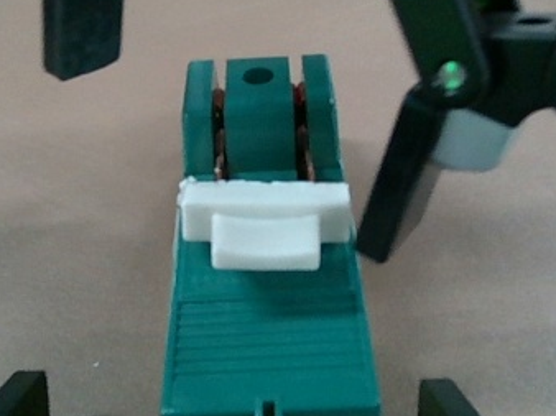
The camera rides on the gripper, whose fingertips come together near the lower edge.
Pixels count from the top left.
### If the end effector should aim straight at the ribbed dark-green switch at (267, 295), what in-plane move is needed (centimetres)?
right by 0.9 cm and up by 3.6 cm

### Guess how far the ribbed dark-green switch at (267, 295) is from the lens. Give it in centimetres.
14.1 cm

